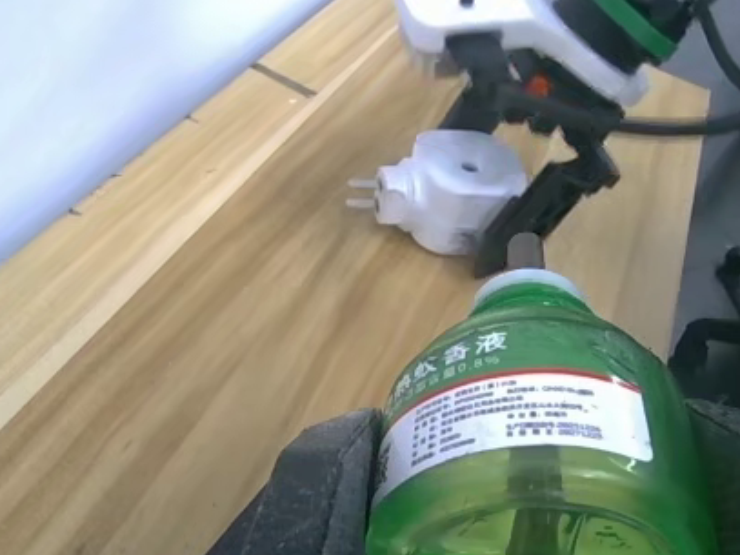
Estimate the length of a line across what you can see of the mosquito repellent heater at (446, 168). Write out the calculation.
Physical size ~ 6.2 cm
Opposite edges: (409, 234), (467, 131)
Size in the image = sqrt((467 - 409)**2 + (234 - 131)**2) = 118 px
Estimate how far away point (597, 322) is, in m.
0.093
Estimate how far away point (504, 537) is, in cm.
8.1
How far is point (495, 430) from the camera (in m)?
0.077
